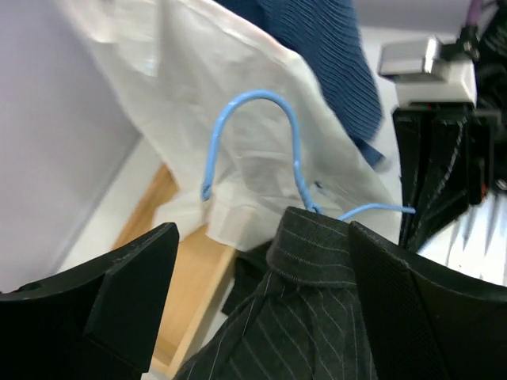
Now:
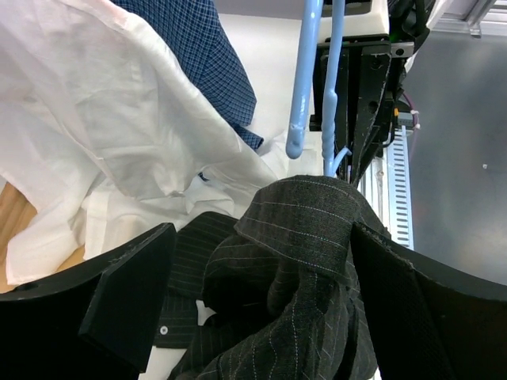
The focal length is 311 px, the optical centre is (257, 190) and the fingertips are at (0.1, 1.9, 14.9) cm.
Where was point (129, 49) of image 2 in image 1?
[282, 77]
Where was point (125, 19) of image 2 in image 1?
[285, 55]
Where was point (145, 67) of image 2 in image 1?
[291, 91]
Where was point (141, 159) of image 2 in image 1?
[270, 162]
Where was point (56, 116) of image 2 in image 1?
[210, 117]
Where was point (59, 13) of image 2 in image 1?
[238, 49]
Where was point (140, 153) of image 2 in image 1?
[271, 157]
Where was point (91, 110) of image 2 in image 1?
[241, 119]
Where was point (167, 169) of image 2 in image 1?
[290, 174]
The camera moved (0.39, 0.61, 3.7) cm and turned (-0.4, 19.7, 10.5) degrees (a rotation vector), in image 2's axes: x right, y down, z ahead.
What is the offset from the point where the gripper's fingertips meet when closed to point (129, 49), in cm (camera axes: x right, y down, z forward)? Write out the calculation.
Same point in image 1: (282, 77)
Lens distortion: small
Corrected for the turn = (282, 77) rotated by (0.4, -19.7, -10.5) degrees = (151, 77)
Parallax in y = 77 − 49 = 28 px
Pixels from centre = 77 − 190 = -113 px
Depth = (focal length × move down − pixels from centre × move ahead) / parallax = (311 × 0.61 − (-113) × 3.7) / 28 = (189.71 − (-418.1)) / 28 = 607.81 / 28 = 21.7 cm
Right of the camera ≈ -9.1 cm
Down from the camera ≈ -10.0 cm
From the fingertips = (right, down, depth) − fingertips = (-9.1, -10.0, 21.7) − (0.1, 1.9, 14.9) = (-9.2, -11.9, 6.8) cm
Between the fingers? no
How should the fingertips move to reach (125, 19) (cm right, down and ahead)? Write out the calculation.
Same point in image 1: (285, 55)
Lens distortion: small
Corrected for the turn = (285, 55) rotated by (0.4, -19.7, -10.5) degrees = (150, 54)
Parallax in y = 54 − 19 = 35 px
Pixels from centre = 54 − 190 = -136 px
Depth = (focal length × move down − pixels from centre × move ahead) / parallax = (311 × 0.61 − (-136) × 3.7) / 35 = (189.71 − (-503.2)) / 35 = 692.91 / 35 = 19.8 cm
Right of the camera ≈ -8.5 cm
Down from the camera ≈ -11.1 cm
From the fingertips = (right, down, depth) − fingertips = (-8.5, -11.1, 19.8) − (0.1, 1.9, 14.9) = (-8.6, -13.0, 4.9) cm
Between the fingers? no
